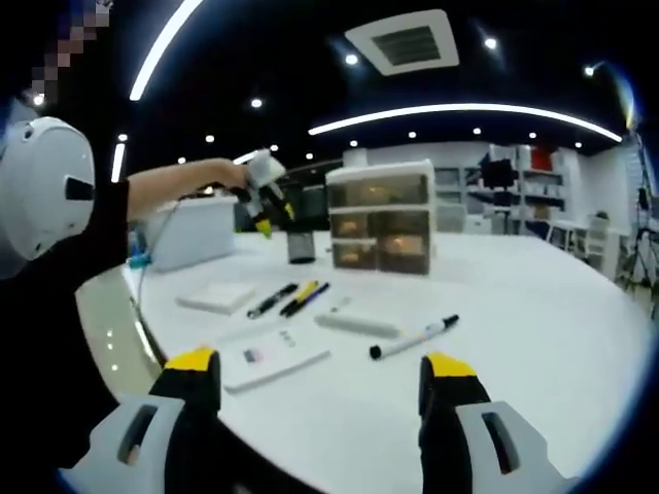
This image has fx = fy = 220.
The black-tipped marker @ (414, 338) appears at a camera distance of 210mm.
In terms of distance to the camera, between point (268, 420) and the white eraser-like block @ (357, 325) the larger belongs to the white eraser-like block @ (357, 325).
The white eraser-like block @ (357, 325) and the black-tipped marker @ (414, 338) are 70mm apart.
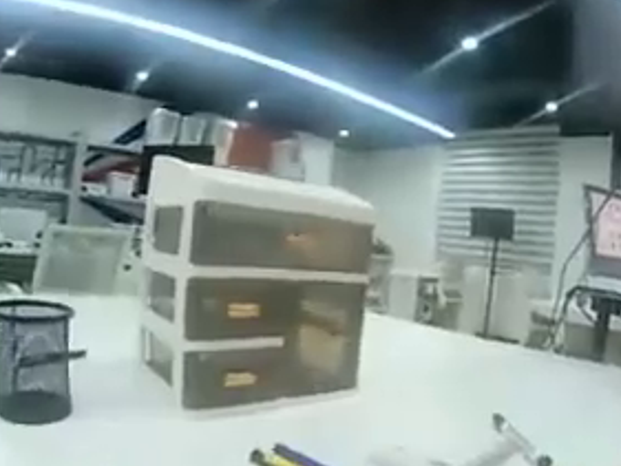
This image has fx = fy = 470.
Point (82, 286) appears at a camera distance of 1999mm.
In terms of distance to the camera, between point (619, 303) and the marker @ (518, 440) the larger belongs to point (619, 303).
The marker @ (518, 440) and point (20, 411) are 461mm apart.
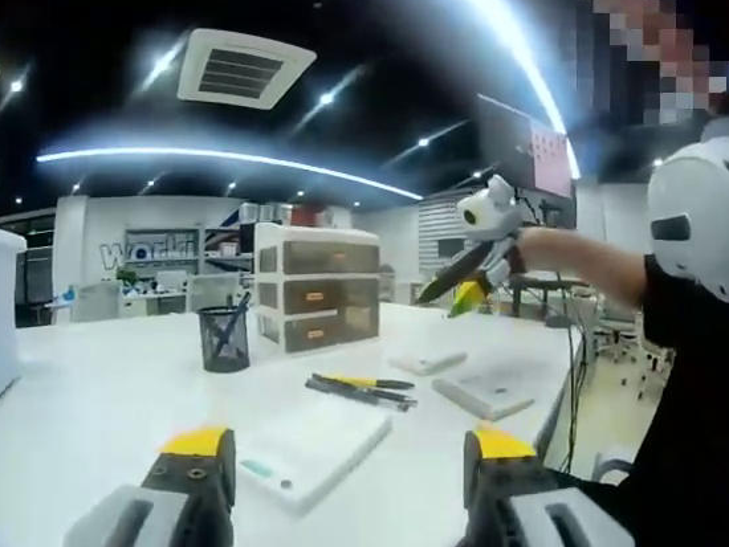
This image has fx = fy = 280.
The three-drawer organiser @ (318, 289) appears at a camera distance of 504mm.
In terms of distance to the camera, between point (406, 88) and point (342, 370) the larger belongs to point (406, 88).
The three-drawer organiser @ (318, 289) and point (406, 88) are 2860mm apart.
